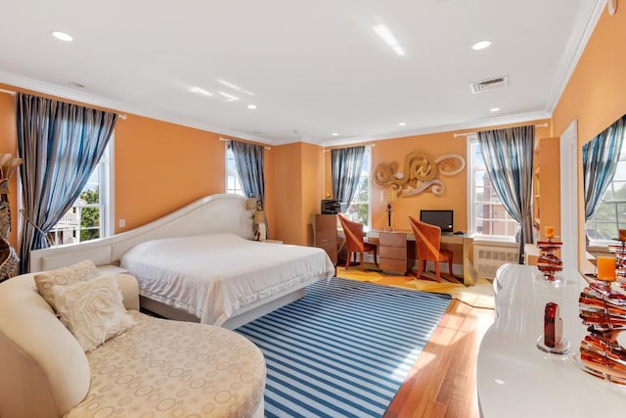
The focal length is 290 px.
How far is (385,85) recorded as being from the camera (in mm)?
3182

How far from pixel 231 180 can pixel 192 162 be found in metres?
0.83

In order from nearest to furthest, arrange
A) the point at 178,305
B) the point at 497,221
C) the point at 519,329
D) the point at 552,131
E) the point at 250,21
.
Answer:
the point at 519,329 → the point at 250,21 → the point at 178,305 → the point at 552,131 → the point at 497,221

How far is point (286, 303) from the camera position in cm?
364

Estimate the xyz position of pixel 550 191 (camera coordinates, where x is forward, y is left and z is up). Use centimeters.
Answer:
(320, -258, 19)

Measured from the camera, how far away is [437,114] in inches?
166

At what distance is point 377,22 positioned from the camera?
2.08 metres

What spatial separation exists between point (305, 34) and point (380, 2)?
0.59 metres

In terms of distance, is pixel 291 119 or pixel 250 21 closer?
pixel 250 21

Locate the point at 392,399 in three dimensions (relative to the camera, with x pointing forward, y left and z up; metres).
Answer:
(1.92, -0.52, -1.25)

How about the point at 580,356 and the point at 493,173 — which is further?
the point at 493,173

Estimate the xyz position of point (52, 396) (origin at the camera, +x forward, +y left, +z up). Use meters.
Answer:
(1.15, 1.02, -0.74)

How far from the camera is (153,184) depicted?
4035mm

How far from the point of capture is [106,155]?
361 centimetres

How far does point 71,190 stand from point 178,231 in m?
1.27

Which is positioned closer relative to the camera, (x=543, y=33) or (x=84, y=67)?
(x=543, y=33)

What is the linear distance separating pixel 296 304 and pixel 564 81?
376 centimetres

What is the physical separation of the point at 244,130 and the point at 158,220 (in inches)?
83.5

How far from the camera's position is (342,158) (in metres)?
6.03

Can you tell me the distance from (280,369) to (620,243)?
222cm

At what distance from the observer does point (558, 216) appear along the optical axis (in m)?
3.14

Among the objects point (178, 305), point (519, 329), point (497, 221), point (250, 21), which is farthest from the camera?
point (497, 221)

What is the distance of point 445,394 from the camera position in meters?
1.96
